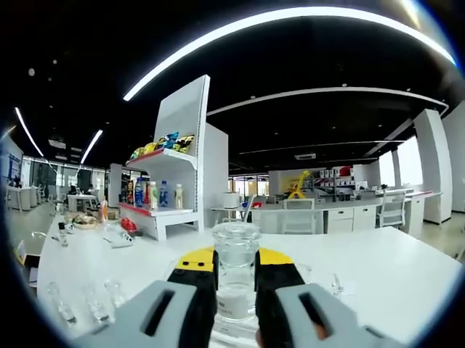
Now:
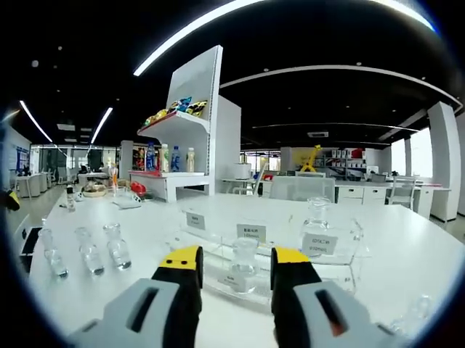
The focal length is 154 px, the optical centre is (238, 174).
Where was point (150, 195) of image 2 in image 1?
[141, 232]
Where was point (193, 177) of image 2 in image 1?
[182, 215]
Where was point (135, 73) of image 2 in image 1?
[125, 98]
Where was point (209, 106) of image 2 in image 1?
[196, 141]
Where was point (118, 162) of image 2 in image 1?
[107, 184]
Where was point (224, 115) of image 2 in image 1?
[211, 142]
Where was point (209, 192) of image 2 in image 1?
[199, 229]
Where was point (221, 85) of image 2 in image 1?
[208, 114]
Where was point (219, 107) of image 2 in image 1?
[207, 136]
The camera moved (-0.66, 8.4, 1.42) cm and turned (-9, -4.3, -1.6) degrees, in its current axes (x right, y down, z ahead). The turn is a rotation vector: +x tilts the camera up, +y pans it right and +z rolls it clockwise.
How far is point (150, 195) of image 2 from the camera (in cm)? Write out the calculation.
In image 1: (141, 232)
Lens distortion: too large to triangulate
Depth ≈ 81.9 cm
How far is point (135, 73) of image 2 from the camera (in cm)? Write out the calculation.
In image 1: (125, 98)
Lens distortion: too large to triangulate
Depth ≈ 169.9 cm
